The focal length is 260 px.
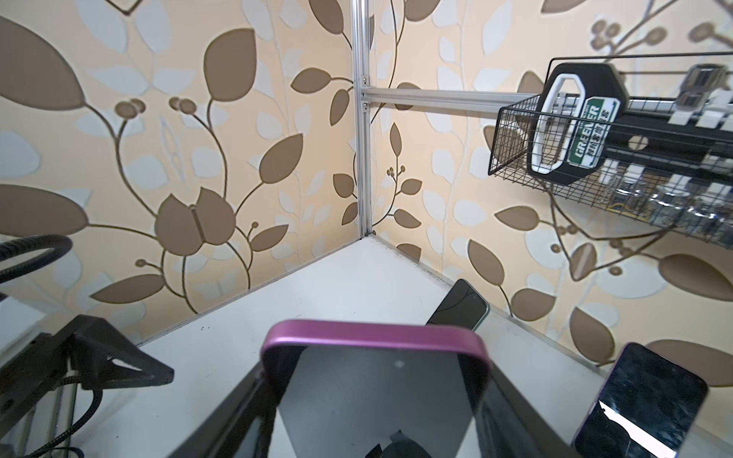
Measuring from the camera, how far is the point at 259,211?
26.44 inches

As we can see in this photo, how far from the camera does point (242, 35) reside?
52.5 centimetres

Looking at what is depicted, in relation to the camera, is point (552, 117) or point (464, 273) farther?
point (464, 273)

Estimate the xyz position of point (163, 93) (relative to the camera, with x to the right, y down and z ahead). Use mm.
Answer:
(-394, -223, 476)

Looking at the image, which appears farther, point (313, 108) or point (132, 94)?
point (313, 108)

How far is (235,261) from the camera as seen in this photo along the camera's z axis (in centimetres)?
67.1

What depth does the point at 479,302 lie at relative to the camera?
389 mm

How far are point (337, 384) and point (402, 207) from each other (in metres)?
0.703

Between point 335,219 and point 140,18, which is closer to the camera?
point 140,18

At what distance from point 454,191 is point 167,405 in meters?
0.672

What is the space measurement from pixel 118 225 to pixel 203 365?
300mm

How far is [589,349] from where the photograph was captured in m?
0.499

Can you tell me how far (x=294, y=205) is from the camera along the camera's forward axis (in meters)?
0.734

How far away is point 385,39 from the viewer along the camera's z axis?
64.8 cm

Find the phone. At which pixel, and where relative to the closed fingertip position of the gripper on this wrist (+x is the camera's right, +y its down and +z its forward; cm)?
(372, 381), offset (0.0, -0.3, -1.2)

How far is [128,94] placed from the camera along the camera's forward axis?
0.447m

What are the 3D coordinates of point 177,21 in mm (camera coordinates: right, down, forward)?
(-354, -333, 457)

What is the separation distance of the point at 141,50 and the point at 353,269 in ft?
1.971
